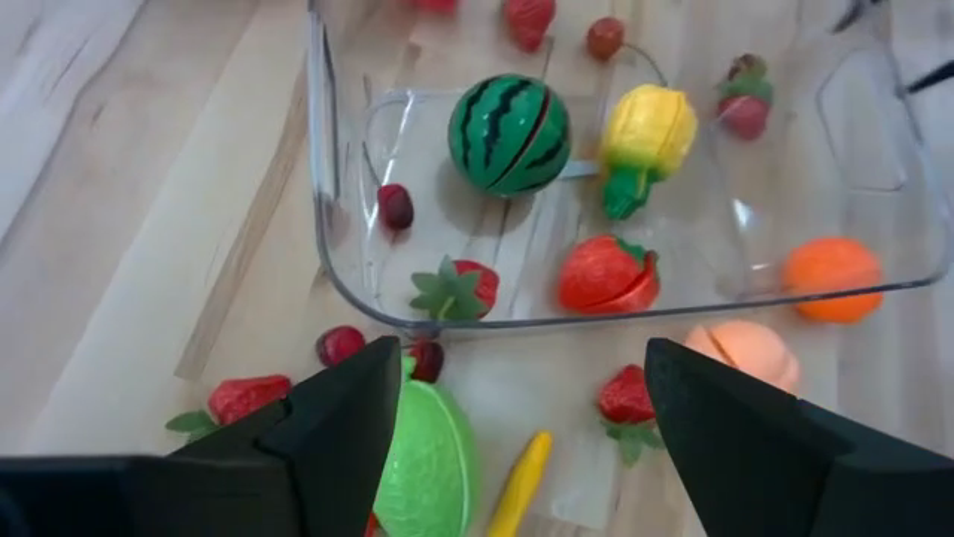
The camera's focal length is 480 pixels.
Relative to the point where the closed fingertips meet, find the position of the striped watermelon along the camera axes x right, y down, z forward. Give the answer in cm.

(0.3, -8.6, 11.4)

